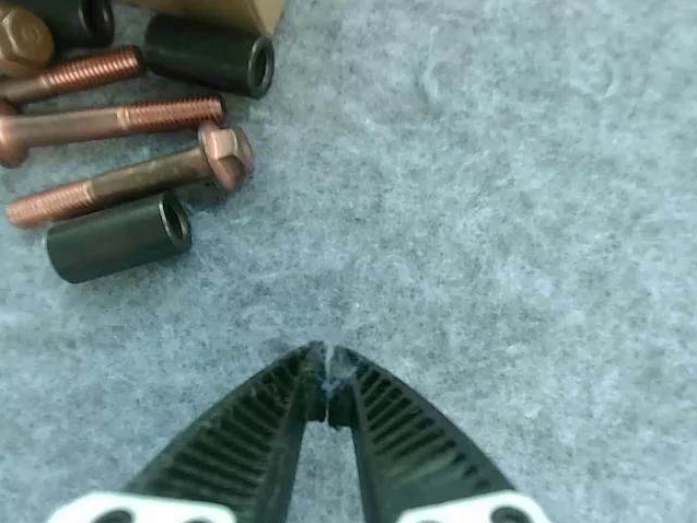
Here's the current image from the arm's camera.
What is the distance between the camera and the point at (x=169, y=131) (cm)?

15.2 centimetres

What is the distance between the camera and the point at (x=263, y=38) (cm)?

14.4 centimetres

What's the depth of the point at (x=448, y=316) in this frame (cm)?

13.5 centimetres

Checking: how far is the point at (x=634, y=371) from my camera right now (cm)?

12.8 centimetres

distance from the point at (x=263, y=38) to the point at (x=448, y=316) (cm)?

9.5 centimetres

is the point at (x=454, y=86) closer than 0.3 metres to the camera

Yes

